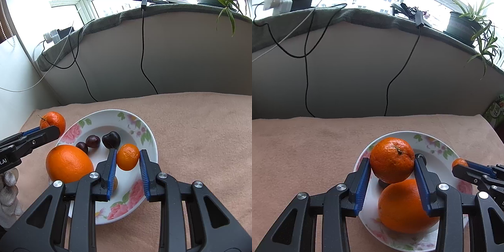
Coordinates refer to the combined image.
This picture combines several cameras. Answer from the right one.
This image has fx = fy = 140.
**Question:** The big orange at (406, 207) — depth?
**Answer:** 10.6 cm.

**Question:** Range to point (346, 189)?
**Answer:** 7.7 cm.

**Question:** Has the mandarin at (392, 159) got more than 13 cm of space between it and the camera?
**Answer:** No.

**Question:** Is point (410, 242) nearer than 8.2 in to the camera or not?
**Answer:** Yes.

